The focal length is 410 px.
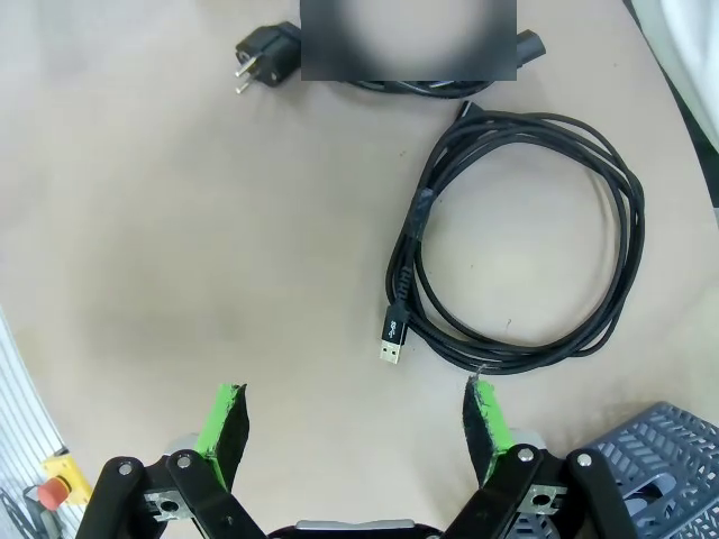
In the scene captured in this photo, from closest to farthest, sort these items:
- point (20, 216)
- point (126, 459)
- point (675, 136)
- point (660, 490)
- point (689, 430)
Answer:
1. point (126, 459)
2. point (660, 490)
3. point (689, 430)
4. point (675, 136)
5. point (20, 216)

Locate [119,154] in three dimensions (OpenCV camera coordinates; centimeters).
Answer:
(-17.4, -9.1, 24.9)

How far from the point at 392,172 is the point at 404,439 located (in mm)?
178

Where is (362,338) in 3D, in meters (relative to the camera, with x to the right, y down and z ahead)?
(0.002, 0.038, 0.257)

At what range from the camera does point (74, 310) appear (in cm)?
26.6

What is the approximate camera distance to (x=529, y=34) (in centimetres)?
19.4

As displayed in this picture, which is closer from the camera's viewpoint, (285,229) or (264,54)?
(264,54)

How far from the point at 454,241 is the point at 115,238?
236 mm

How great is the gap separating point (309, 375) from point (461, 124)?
0.185m

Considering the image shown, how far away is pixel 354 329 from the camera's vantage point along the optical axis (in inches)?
10.10

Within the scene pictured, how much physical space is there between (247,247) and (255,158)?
57mm

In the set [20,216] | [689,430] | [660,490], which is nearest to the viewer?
[660,490]

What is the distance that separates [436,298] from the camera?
243 mm

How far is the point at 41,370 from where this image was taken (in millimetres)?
276

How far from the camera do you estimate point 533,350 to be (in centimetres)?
24.3

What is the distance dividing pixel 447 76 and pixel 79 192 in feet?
0.911

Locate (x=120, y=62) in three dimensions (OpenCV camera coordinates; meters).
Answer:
(-0.182, -0.165, 0.239)

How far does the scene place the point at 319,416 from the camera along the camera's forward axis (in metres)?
0.265

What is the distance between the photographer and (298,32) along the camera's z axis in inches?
8.41

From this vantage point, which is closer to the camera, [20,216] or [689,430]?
[689,430]

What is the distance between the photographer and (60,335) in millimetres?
270

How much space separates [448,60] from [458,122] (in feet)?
0.167
